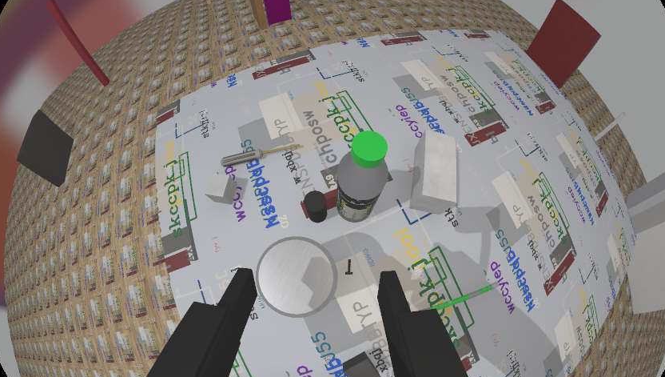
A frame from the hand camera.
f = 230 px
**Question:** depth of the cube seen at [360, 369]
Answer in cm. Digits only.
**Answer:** 21.7

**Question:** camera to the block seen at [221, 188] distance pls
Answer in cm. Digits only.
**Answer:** 30.6

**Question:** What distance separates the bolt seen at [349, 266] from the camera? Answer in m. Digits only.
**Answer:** 0.292

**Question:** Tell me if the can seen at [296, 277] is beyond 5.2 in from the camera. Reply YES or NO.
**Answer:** YES

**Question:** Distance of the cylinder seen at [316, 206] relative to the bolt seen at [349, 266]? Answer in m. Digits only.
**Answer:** 0.091

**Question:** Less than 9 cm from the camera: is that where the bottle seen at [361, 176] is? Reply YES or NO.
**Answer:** NO

